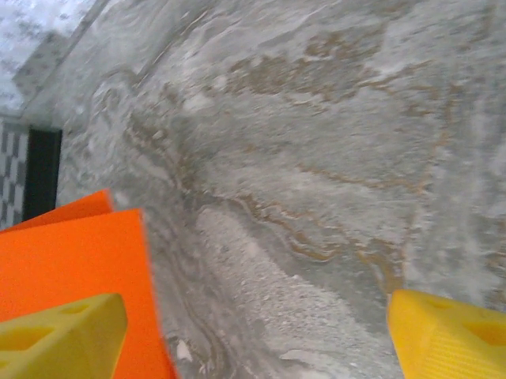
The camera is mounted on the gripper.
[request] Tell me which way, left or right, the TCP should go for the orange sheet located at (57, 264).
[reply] left
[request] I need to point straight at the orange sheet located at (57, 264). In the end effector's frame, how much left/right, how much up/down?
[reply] 106 mm to the left, 34 mm down
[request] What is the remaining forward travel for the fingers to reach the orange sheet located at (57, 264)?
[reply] 63 mm
